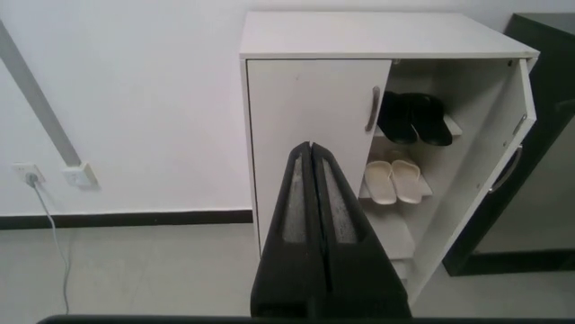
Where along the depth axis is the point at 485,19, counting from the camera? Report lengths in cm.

The point at 485,19 sits about 82.4cm away.

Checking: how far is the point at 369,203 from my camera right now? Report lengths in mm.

That's 1181mm.

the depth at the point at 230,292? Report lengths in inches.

42.9in.

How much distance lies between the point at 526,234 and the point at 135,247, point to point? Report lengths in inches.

Around 57.2in, point to point.

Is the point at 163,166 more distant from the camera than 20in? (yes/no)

yes

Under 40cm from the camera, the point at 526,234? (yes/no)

no

